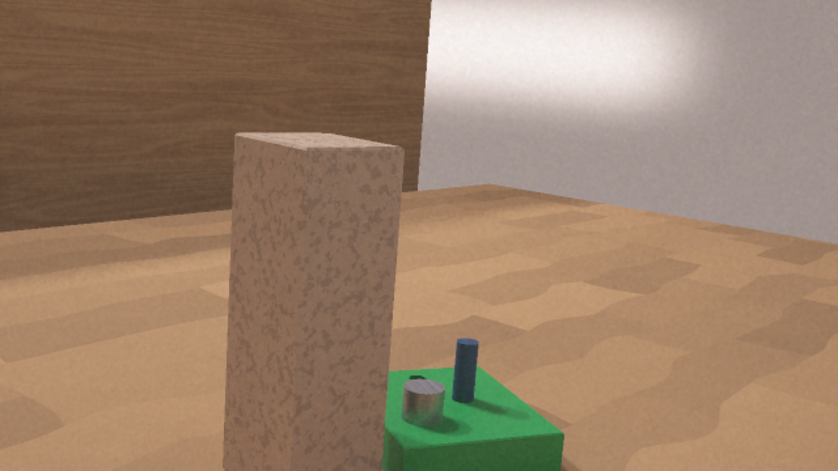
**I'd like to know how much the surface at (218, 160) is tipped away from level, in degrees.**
90

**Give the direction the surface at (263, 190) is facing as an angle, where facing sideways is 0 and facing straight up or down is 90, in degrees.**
0

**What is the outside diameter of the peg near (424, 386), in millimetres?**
14

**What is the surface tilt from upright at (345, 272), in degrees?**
0

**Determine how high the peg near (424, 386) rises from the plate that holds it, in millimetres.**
11

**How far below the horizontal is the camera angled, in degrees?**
11

